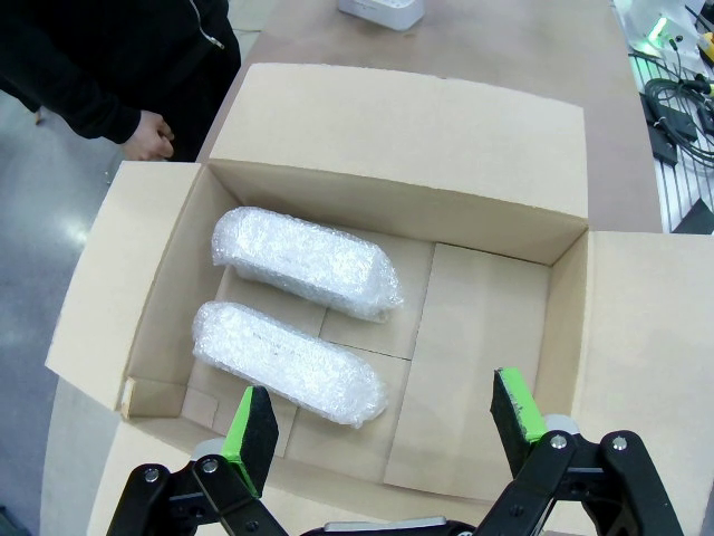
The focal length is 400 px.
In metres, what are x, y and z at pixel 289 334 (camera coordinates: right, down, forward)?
(-0.054, 0.050, 0.320)

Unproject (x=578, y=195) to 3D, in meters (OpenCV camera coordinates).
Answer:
(0.186, -0.064, 0.300)

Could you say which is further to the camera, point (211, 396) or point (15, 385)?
point (15, 385)

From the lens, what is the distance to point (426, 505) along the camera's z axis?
30.0 cm

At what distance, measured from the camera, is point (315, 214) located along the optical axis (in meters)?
0.418

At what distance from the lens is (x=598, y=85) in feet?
1.514

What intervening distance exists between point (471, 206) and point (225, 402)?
0.301 metres

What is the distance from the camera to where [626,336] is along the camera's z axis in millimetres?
256

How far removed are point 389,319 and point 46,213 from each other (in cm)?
213.6

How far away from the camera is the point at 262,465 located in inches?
4.45

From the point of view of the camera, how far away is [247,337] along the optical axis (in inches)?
12.60

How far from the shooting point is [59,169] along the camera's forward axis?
5.831ft

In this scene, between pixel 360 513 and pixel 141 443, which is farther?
pixel 141 443

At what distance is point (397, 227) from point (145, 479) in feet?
1.128

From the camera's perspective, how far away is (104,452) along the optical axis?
1255 millimetres

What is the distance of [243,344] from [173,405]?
133 mm

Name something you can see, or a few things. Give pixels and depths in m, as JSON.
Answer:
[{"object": "cardboard box", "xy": [508, 168], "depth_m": 0.314}]

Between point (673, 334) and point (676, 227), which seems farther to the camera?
point (676, 227)
